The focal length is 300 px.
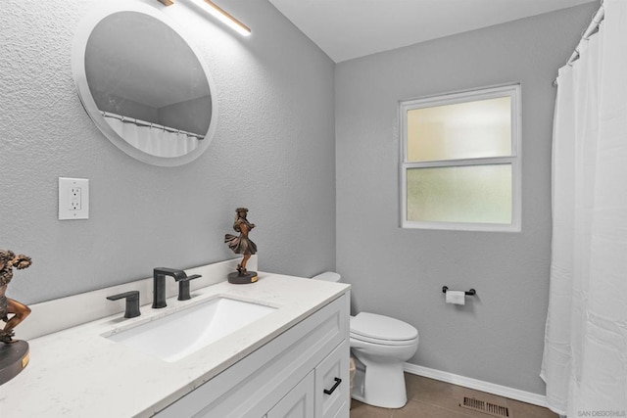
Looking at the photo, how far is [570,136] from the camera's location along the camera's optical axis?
163 cm

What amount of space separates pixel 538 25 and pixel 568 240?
136cm

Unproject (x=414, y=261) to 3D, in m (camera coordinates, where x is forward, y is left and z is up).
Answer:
(2.24, -0.77, -0.40)

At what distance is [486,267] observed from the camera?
2.03 m

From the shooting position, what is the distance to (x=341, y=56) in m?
2.43

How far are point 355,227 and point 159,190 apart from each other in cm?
164

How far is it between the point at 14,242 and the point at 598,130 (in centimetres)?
196

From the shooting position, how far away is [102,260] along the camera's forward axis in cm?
97

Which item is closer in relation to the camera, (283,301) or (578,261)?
(283,301)

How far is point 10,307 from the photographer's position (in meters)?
0.65

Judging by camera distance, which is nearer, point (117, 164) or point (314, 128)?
point (117, 164)

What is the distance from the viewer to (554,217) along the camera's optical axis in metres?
1.70

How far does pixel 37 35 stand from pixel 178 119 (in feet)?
1.50

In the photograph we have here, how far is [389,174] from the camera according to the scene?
2330 millimetres

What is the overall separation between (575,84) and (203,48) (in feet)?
6.14

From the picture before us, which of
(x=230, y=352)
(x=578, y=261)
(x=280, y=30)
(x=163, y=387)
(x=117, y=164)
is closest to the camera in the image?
(x=163, y=387)

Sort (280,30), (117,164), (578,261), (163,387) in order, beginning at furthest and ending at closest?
(280,30)
(578,261)
(117,164)
(163,387)

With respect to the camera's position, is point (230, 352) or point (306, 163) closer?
point (230, 352)

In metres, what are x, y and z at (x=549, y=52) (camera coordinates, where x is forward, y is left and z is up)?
(1.85, -1.47, 0.98)

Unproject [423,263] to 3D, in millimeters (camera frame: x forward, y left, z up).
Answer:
(2211, -822, -409)

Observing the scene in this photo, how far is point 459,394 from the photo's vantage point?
1980 mm

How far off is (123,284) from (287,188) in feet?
3.54

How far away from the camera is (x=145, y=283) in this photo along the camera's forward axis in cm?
107
